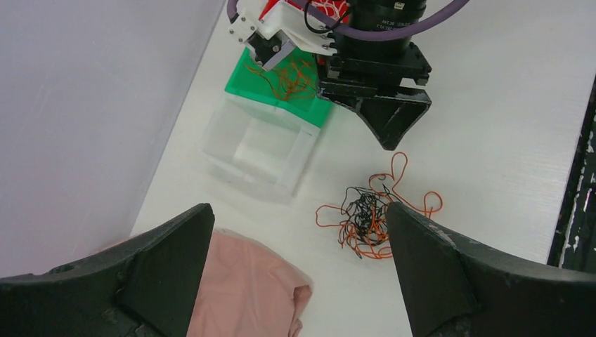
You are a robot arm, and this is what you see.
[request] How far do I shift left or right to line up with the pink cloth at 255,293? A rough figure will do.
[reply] Left by 3 inches.
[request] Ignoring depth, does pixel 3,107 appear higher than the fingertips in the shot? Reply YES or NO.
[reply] YES.
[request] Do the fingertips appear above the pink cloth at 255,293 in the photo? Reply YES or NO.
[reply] YES.
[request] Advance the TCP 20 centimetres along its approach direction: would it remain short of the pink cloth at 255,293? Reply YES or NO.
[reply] NO.
